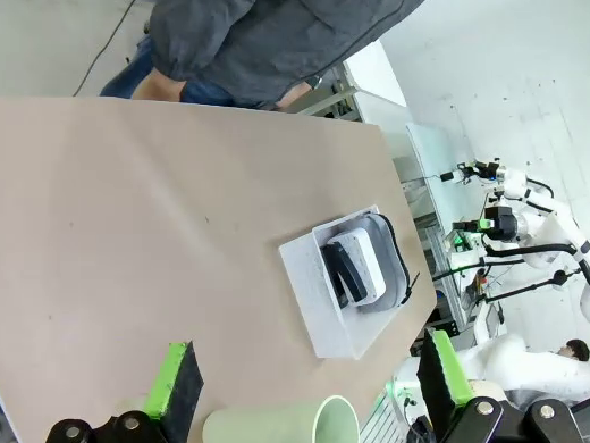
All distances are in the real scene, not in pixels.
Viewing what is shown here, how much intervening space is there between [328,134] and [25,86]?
1118 mm

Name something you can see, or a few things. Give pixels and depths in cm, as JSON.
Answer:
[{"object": "basket", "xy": [314, 295], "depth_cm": 61.7}, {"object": "cup", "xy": [278, 436], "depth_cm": 34.6}]

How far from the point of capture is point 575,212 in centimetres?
301.3

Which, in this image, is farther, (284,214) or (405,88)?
(405,88)

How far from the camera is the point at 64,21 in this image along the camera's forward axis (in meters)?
1.387

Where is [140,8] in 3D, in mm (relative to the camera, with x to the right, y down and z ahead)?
(-775, -1082, 1790)

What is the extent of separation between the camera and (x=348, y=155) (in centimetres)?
98.2

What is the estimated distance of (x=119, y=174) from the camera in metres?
0.440

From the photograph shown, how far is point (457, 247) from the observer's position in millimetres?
2229

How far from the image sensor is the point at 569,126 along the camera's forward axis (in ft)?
9.608

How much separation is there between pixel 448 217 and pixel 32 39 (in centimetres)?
215.8

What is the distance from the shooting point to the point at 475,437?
80 millimetres

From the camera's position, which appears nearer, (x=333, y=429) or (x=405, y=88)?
(x=333, y=429)

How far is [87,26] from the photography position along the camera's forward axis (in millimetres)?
1485

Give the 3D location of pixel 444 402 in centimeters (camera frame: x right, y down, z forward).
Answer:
(4.4, 5.2, 10.6)

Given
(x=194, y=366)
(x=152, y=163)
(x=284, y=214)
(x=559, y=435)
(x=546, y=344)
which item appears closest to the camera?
(x=559, y=435)

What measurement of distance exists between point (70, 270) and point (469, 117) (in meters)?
3.651

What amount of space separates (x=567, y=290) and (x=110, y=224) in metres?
3.923
